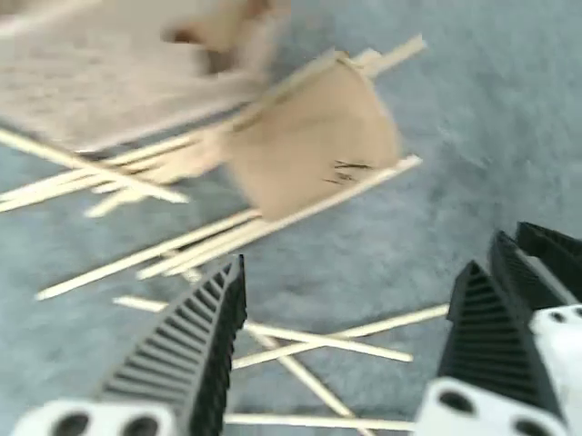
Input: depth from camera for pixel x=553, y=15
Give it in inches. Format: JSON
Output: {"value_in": 9.9}
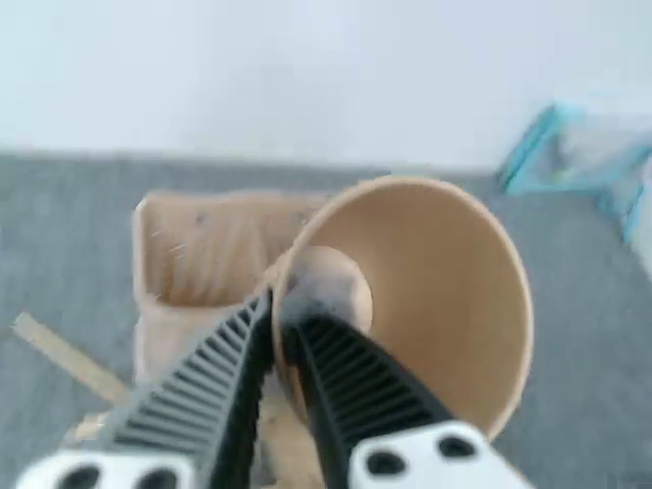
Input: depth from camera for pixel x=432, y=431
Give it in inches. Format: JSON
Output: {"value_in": 3.1}
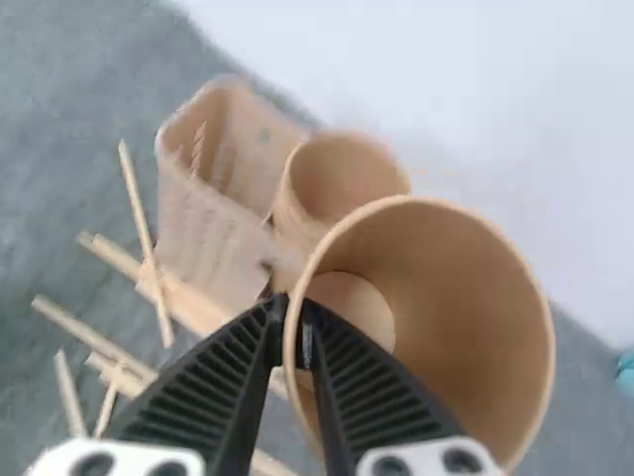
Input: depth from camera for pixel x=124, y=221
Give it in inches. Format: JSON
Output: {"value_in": 15.8}
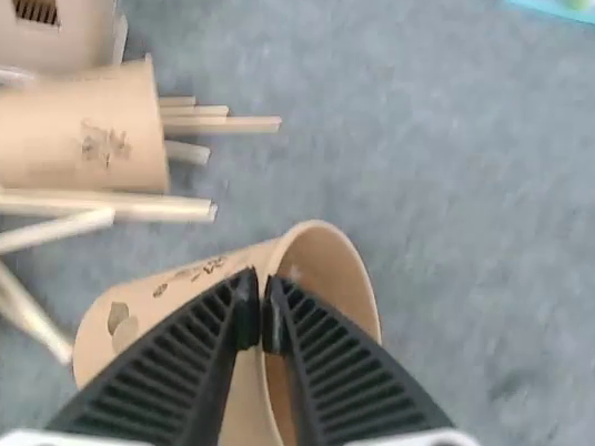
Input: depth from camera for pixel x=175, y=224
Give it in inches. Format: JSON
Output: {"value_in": 12.6}
